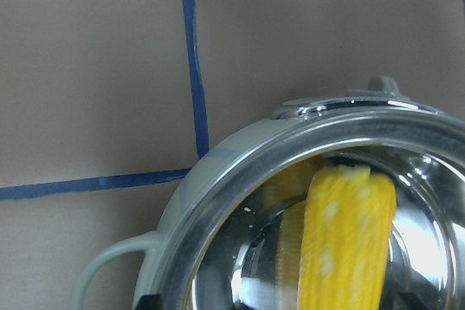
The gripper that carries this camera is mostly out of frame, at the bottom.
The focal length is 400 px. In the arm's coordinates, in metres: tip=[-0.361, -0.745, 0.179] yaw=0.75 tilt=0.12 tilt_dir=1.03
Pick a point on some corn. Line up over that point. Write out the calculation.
Corn: at (350, 209)
Where the gripper would land: (241, 232)
Error right in the picture ≈ 0.057 m
Error up in the picture ≈ 0.025 m
Picture right, in the arm's axes = (cos(yaw), sin(yaw)) = (cos(0.75), sin(0.75)) = (0.732, 0.682)
Picture up, in the arm's axes = (-sin(yaw), cos(yaw)) = (-0.682, 0.732)
Move = error right · picture right + error up · picture up = 0.057 · (0.732, 0.682) + 0.025 · (-0.682, 0.732) = (0.025, 0.057) m
Target = tip + move = (-0.361, -0.745) + (0.025, 0.057) = (-0.336, -0.688) m
Distance to move = √(0.025² + 0.057²) = 0.062 m
Lined up already (within 0.02 m)? 0.062 ≥ 0.02, so no
